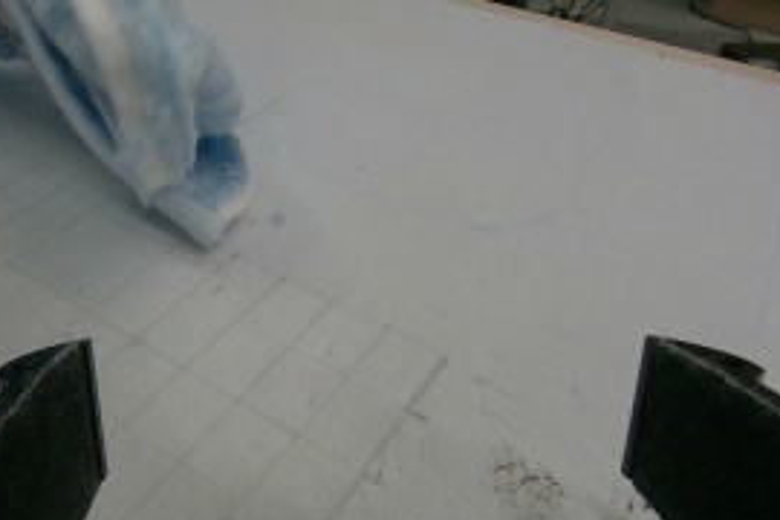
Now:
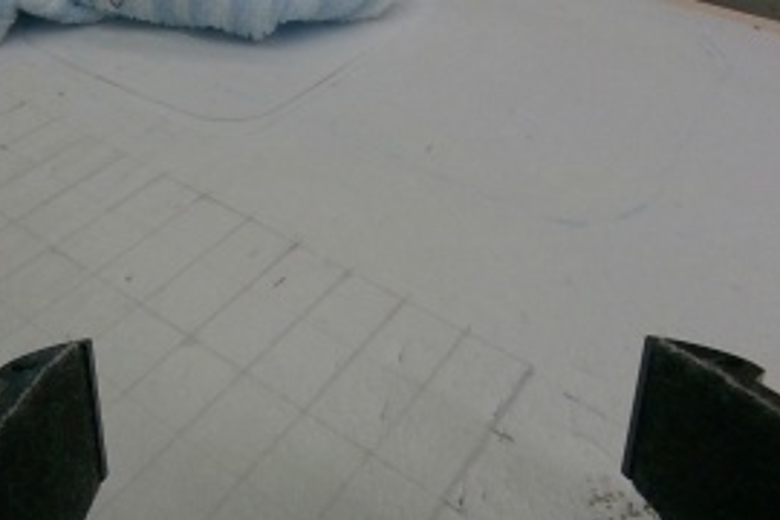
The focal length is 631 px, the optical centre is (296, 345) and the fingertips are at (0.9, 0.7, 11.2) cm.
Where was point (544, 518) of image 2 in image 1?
[452, 485]
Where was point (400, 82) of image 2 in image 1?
[335, 109]
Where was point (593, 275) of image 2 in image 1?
[505, 275]
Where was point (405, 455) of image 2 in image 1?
[329, 435]
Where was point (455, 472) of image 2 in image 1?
[373, 449]
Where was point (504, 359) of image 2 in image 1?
[421, 350]
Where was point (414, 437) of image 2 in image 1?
[338, 420]
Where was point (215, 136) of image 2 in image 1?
[162, 160]
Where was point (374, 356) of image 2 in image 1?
[303, 351]
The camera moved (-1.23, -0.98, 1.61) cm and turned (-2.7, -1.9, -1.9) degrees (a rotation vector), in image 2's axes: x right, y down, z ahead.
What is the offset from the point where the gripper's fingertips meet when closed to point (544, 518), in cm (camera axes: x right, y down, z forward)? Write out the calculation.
Match in image 1: (452, 485)
Lens distortion: small
Corrected for the turn = (452, 485) rotated by (2.7, 1.9, 1.9) degrees = (469, 461)
Parallax in x = 469 − 544 = -75 px
Pixels from centre = 469 − 296 = 173 px
Depth = (focal length × move right − pixels from centre × move ahead) ÷ parallax = (631 × (-1.23) − 173 × 1.61) ÷ (-75) = (-776.13 − 278.53) ÷ (-75) = -1054.66 ÷ (-75) = 14.1 cm
Right of the camera = (x − centre x) × depth ÷ focal length = (544 − 296) × 14.1 ÷ 631 = 5.5 cm
Down from the camera = (y − centre y) × depth ÷ focal length = (518 − 345) × 14.1 ÷ 631 = 3.9 cm
Offset = (right, down, depth) − fingertips = (5.5, 3.9, 14.1) − (0.9, 0.7, 11.2) = (4.6, 3.2, 2.9) cm
Between the fingers? no
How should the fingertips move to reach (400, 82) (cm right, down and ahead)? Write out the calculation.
Match in image 1: (335, 109)
Lens distortion: small
Corrected for the turn = (335, 109) rotated by (2.7, 1.9, 1.9) degrees = (365, 76)
Parallax in x = 365 − 400 = -35 px
Pixels from centre = 365 − 296 = 69 px
Depth = (focal length × move right − pixels from centre × move ahead) ÷ parallax = (631 × (-1.23) − 69 × 1.61) ÷ (-35) = (-776.13 − 111.09) ÷ (-35) = -887.22 ÷ (-35) = 25.3 cm
Right of the camera = (x − centre x) × depth ÷ focal length = (400 − 296) × 25.3 ÷ 631 = 4.2 cm
Down from the camera = (y − centre y) × depth ÷ focal length = (82 − 345) × 25.3 ÷ 631 = -10.5 cm
Offset = (right, down, depth) − fingertips = (4.2, -10.5, 25.3) − (0.9, 0.7, 11.2) = (3.3, -11.2, 14.1) cm
Between the fingers? no
